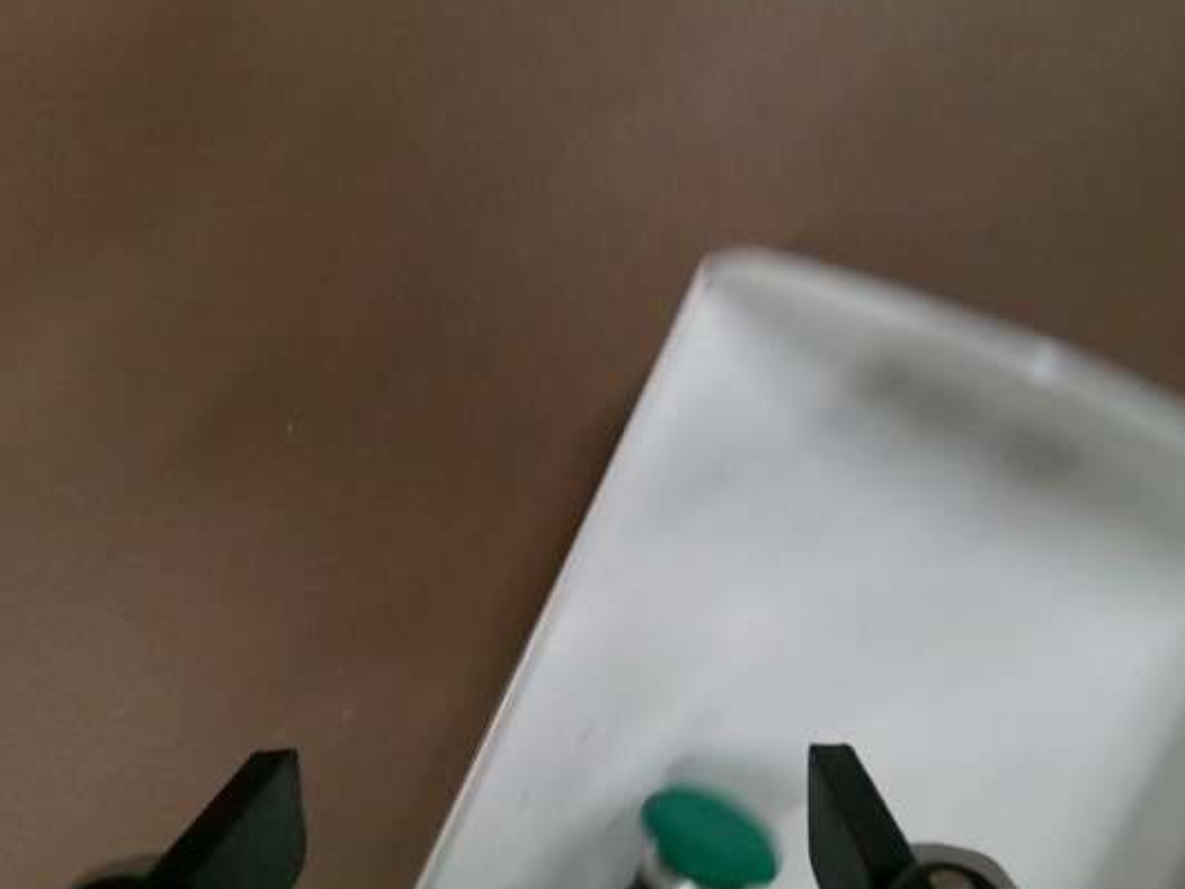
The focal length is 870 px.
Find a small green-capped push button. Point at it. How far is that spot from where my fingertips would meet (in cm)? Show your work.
Where the fingertips would meet: pixel (554, 761), depth ≈ 16.4 cm
Small green-capped push button: pixel (707, 838), depth ≈ 23.9 cm
Forward = object depth − fingertip depth = 23.9 − 16.4 = 7.5 cm
Right of the fingertips ≈ 3.7 cm
Down from the fingertips ≈ 4.9 cm
Straight-line distance = √(forward² + right² + down²) = √(7.5² + 3.7² + 4.9²) = 9.7 cm
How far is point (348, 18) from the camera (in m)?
0.302
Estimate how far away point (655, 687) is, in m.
0.256
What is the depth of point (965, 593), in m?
0.271
